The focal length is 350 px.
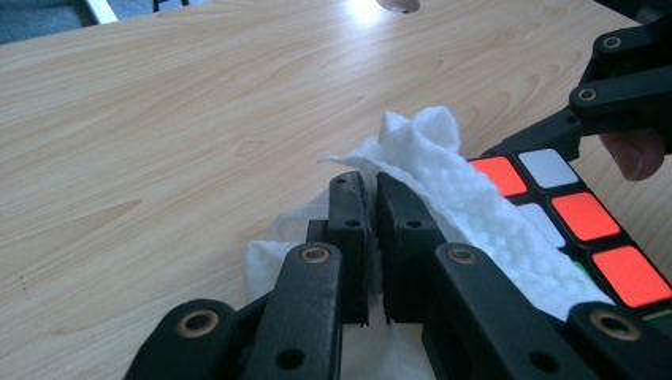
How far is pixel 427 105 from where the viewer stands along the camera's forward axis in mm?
278

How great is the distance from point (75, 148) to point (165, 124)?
0.182 ft

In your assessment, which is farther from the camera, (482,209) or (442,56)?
(442,56)

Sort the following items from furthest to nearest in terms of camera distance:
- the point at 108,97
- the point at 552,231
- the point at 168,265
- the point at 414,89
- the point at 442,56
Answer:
the point at 442,56 > the point at 414,89 > the point at 108,97 > the point at 168,265 > the point at 552,231

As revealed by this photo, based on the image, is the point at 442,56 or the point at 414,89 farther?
the point at 442,56

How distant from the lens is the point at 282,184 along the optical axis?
0.219 meters

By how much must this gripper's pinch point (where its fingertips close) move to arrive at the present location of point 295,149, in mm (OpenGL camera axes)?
(-37, 36, -123)

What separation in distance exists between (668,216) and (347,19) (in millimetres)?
309

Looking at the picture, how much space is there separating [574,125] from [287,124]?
0.589 ft

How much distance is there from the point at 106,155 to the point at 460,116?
0.255 m

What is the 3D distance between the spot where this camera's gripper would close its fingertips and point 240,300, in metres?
0.096

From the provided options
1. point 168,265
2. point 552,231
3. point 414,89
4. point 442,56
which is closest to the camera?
point 552,231

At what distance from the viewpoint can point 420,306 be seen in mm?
81

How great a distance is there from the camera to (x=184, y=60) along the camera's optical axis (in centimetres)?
28.0

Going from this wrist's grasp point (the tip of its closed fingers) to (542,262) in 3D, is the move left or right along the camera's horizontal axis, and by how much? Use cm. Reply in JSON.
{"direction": "right", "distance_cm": 3.5}

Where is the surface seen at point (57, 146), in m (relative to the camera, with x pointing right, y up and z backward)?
(-0.177, 0.028, -0.217)

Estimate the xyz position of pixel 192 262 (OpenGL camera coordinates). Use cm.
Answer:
(-7.7, -3.8, -18.3)

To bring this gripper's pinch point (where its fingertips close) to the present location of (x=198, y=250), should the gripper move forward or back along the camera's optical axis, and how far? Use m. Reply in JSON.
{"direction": "forward", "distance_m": 0.073}

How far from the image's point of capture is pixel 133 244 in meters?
0.185

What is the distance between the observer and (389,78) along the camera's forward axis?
29.5cm

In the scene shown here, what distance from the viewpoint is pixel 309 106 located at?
26.3 centimetres

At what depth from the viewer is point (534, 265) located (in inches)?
2.92

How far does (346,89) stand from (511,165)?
0.199m

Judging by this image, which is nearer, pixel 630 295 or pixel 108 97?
pixel 630 295

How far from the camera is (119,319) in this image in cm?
16.3

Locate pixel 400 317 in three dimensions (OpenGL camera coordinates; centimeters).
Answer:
(1.5, -3.0, -8.2)

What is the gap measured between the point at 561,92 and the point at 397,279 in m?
0.320
